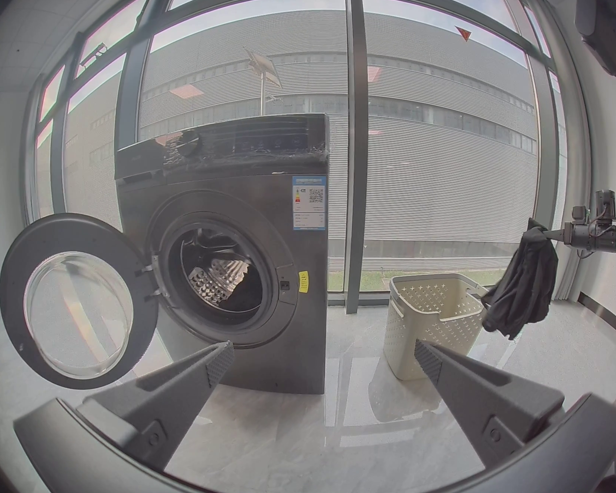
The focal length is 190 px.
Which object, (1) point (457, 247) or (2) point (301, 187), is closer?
(2) point (301, 187)

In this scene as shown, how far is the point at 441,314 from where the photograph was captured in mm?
766

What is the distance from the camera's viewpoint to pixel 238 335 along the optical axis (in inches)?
20.41

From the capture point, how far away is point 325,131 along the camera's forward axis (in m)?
0.339

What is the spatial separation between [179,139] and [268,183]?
0.243 meters

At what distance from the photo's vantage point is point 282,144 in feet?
1.139

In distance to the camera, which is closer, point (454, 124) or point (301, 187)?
point (301, 187)

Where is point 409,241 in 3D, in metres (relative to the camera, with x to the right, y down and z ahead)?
(0.610, -0.033, 1.069)

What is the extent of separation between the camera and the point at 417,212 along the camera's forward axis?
101.2 cm

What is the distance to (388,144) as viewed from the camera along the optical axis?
2.989 ft

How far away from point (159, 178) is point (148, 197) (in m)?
0.068

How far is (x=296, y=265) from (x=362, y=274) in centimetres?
82.1

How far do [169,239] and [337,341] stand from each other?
0.803m

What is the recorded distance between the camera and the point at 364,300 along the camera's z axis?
1.119 metres

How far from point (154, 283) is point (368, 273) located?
3.497 feet

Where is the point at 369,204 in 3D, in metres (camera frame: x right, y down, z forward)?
(0.337, -0.235, 1.027)

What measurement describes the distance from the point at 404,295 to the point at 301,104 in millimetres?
1069

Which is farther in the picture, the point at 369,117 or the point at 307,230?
the point at 369,117

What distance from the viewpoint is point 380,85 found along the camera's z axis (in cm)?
80.3

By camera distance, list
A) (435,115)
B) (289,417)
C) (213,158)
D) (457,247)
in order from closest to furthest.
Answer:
1. (213,158)
2. (289,417)
3. (435,115)
4. (457,247)

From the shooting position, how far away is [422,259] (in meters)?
1.098

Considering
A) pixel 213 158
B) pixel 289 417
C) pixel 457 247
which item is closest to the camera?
pixel 213 158

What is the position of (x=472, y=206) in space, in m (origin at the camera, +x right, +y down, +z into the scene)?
(1.038, -0.258, 0.961)
